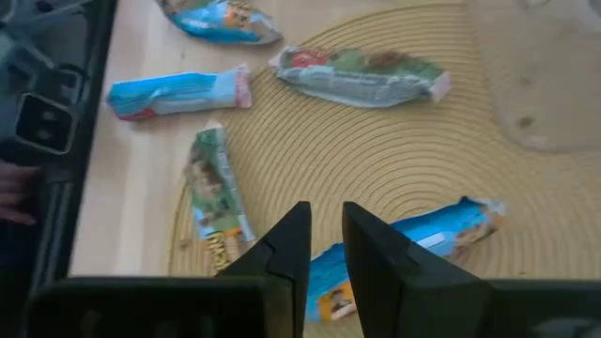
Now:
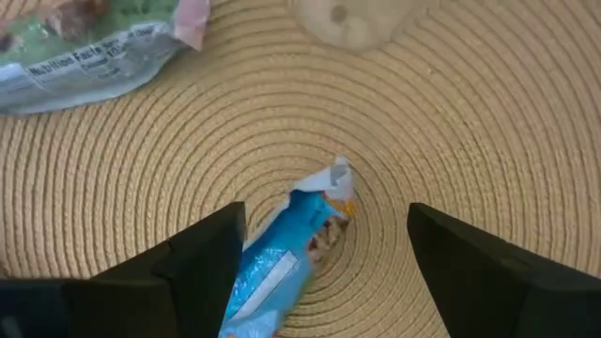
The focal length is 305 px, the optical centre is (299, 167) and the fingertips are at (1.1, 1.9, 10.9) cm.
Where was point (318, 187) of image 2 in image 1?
[483, 201]
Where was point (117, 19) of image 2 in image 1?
[398, 69]
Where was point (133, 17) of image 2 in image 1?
[408, 71]
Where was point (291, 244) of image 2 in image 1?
[444, 229]
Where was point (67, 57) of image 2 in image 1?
[357, 75]
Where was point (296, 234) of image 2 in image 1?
[450, 224]
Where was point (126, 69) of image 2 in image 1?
[378, 95]
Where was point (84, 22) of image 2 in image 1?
[380, 64]
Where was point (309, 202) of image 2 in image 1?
[468, 209]
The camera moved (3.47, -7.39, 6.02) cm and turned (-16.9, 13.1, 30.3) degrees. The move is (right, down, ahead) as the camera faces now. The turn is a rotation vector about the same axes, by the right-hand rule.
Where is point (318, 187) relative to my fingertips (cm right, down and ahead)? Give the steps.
Match in image 1: (483, 201)
Lens distortion: small
Corrected for the turn = (483, 201) rotated by (16.9, -13.1, -30.3) degrees = (377, 39)
Parallax in y = 39 - 187 = -148 px
Pixels from centre = 39 - 167 = -128 px
Depth = (focal length * move down - pixels from centre * move ahead) / parallax = (305 * (-7.39) - (-128) * 6.02) / (-148) = (-2253.95 - (-770.56)) / (-148) = -1483.39 / (-148) = 10.0 cm
Right of the camera = (x - centre x) * depth / focal length = (318 - 299) * 10.0 / 305 = 0.6 cm
Down from the camera = (y - centre y) * depth / focal length = (187 - 167) * 10.0 / 305 = 0.7 cm
From the fingertips = (right, down, depth) - fingertips = (0.6, 0.7, 10.0) - (1.1, 1.9, 10.9) = (-0.5, -1.2, -0.9) cm
Is that point where the fingertips would close? maybe
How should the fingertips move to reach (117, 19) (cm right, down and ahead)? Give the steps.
Match in image 1: (398, 69)
Lens distortion: small
Corrected for the turn = (398, 69) rotated by (16.9, -13.1, -30.3) degrees = (242, -61)
Parallax in x = 242 - 117 = 125 px
Pixels from centre = 242 - 299 = -57 px
Depth = (focal length * move right - pixels from centre * move ahead) / parallax = (305 * 3.47 - (-57) * 6.02) / 125 = (1058.35 - (-343.14)) / 125 = 1401.49 / 125 = 11.2 cm
Right of the camera = (x - centre x) * depth / focal length = (117 - 299) * 11.2 / 305 = -6.7 cm
Down from the camera = (y - centre y) * depth / focal length = (19 - 167) * 11.2 / 305 = -5.4 cm
From the fingertips = (right, down, depth) - fingertips = (-6.7, -5.4, 11.2) - (1.1, 1.9, 10.9) = (-7.8, -7.3, 0.3) cm
Is that point where the fingertips would close? no
